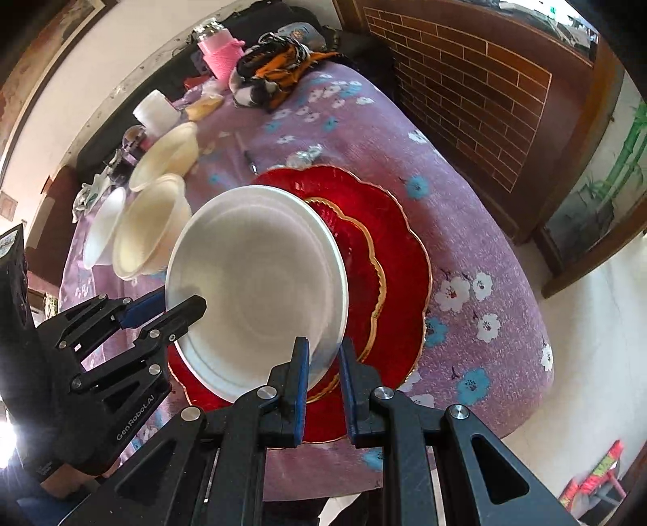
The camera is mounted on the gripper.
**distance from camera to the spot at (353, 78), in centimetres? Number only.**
28.2

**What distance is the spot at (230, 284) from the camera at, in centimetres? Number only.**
17.6

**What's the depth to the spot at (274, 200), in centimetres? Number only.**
13.7

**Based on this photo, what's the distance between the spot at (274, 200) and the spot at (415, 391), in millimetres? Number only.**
150

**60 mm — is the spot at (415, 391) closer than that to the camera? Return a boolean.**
false

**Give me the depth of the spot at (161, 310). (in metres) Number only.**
0.158

